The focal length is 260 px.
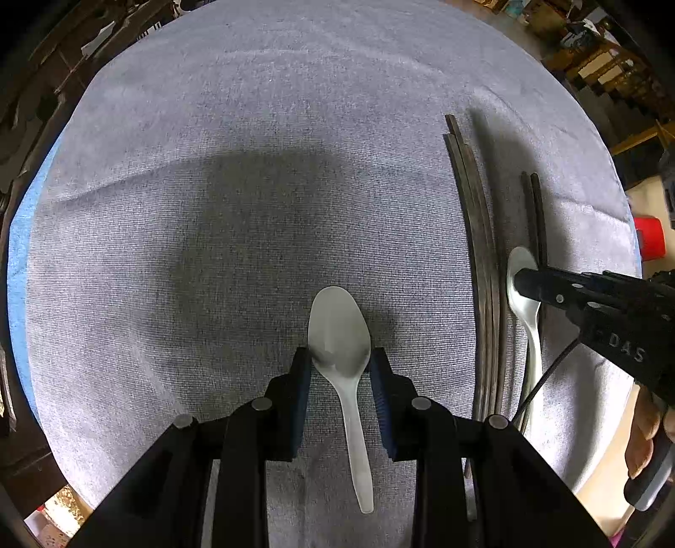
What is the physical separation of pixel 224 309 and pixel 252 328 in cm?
1.8

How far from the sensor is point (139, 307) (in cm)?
11.9

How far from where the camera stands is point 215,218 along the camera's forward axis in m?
0.129

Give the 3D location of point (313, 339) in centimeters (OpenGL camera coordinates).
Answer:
(-1.0, -2.4, -12.3)

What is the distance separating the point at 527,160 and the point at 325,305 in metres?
0.226

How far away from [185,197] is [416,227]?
0.139m

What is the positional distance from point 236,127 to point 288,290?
0.112 metres

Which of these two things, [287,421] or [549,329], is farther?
[549,329]

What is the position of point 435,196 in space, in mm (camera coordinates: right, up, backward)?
(65, 60, -148)

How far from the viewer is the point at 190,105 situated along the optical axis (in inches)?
5.10

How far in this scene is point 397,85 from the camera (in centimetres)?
15.2

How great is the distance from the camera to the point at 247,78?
0.136m

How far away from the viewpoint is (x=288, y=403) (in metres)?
0.080

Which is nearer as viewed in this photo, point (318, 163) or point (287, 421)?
point (287, 421)

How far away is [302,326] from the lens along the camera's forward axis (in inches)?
5.22

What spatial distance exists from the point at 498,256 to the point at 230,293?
0.170 metres

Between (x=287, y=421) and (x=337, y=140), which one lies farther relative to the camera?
(x=337, y=140)

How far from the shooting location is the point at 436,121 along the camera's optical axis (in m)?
0.153

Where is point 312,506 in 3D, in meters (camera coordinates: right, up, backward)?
(-0.014, -0.143, -0.125)

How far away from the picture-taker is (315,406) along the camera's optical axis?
0.430 feet

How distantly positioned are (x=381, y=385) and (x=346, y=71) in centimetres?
21.3
